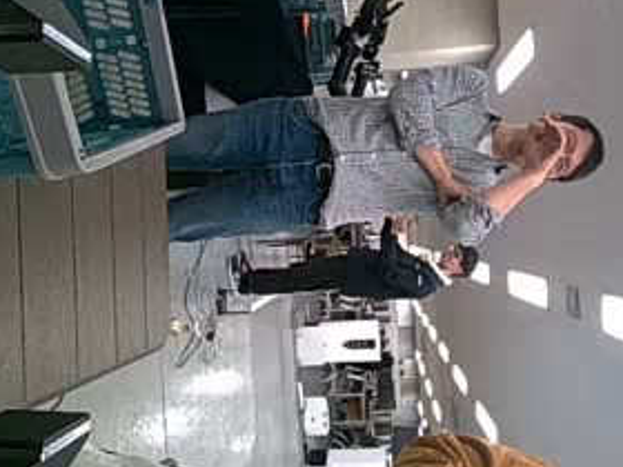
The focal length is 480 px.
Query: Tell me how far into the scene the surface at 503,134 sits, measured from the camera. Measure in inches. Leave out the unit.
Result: 51.5
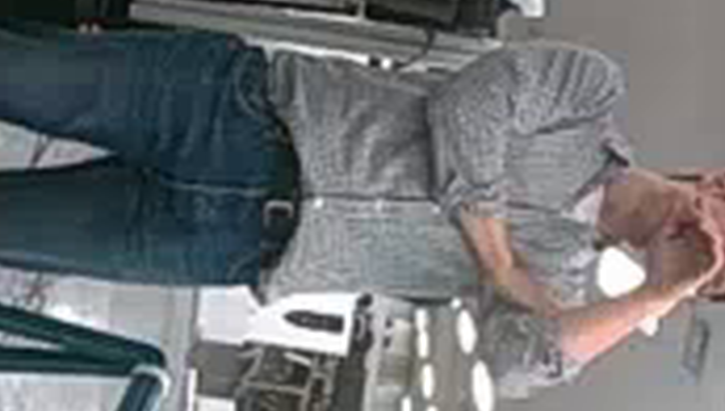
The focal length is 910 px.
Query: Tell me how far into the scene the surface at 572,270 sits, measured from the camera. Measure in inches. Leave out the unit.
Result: 55.6
